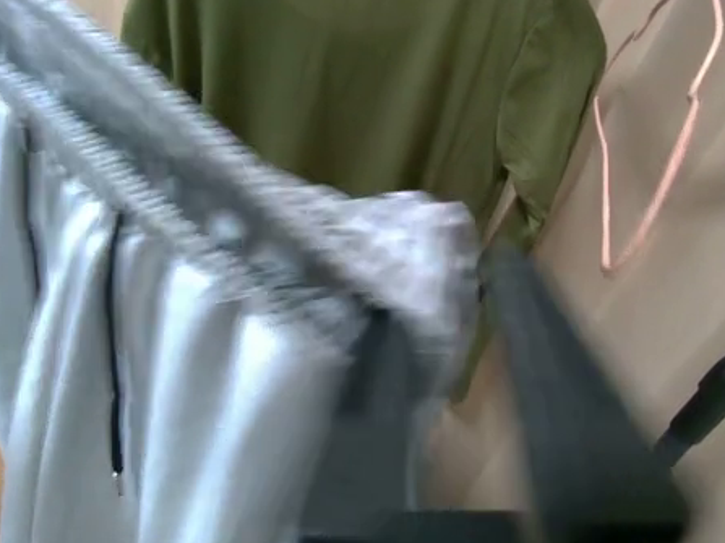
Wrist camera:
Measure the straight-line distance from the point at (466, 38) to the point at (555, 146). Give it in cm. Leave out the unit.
14.0

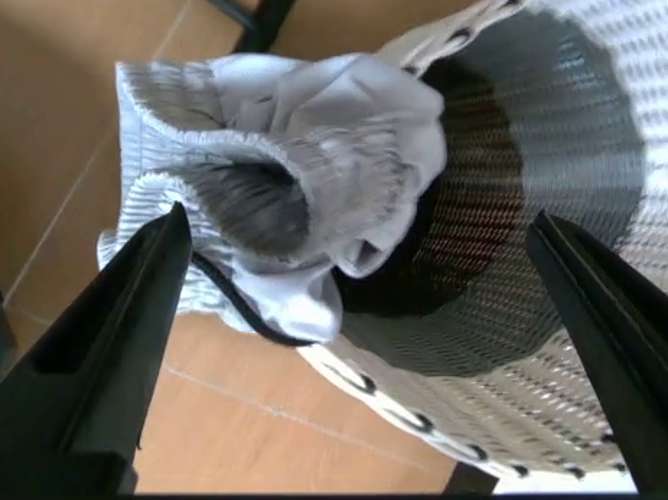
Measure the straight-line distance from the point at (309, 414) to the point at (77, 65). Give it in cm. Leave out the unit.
54.5

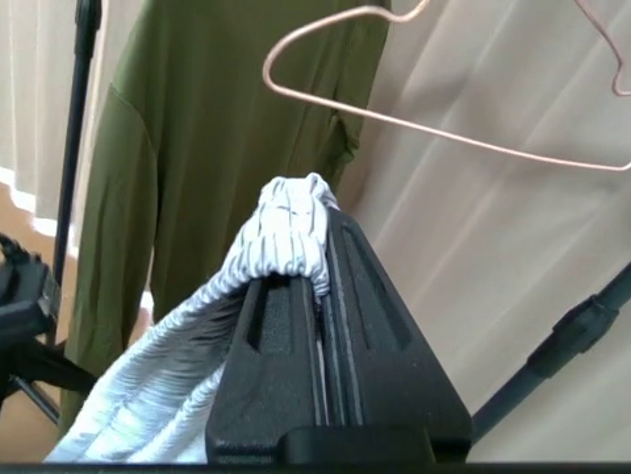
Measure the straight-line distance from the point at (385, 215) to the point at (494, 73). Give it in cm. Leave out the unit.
24.6

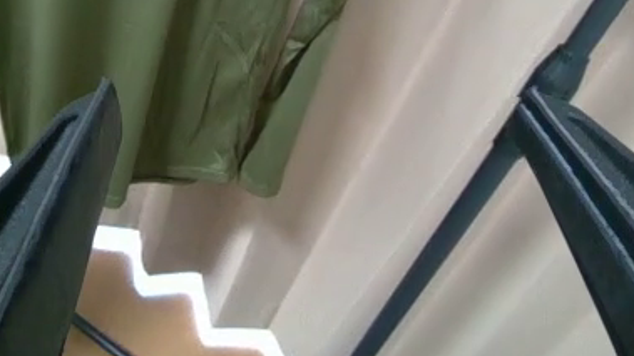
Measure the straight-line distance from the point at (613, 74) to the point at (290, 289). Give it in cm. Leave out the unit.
59.4

